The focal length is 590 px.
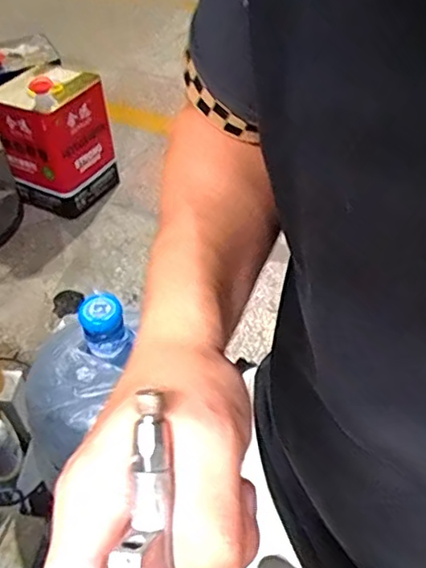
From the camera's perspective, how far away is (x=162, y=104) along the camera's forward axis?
8.091 feet

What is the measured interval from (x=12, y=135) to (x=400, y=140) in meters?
1.540

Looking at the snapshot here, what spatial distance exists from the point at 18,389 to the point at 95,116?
87.3 centimetres

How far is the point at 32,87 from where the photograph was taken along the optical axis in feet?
4.977

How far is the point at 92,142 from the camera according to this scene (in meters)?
1.652

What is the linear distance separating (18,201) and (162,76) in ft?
3.543

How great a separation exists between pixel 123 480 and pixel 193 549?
0.102 ft

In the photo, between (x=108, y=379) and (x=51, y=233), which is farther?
(x=51, y=233)

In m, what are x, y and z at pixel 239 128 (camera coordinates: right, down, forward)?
(0.015, -0.088, 0.331)

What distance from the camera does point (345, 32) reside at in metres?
0.205

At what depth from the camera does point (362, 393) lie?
0.272 metres

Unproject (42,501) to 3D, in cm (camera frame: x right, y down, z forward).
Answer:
(-27.2, 34.5, 93.7)

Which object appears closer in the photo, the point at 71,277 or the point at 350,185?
the point at 350,185

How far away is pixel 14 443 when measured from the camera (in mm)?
1001

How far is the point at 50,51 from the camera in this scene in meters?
1.740

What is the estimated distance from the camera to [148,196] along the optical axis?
180.8 centimetres

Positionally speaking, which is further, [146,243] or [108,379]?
[146,243]

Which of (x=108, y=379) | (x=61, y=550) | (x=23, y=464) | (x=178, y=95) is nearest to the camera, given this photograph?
(x=61, y=550)

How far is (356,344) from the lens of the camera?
0.262 m

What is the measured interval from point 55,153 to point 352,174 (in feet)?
4.744

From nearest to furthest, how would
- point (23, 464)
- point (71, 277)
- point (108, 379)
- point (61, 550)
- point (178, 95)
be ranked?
point (61, 550) → point (108, 379) → point (23, 464) → point (71, 277) → point (178, 95)

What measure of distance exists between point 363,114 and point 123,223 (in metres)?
1.536

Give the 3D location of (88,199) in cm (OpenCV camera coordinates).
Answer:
(-37.4, -25.3, 172.7)
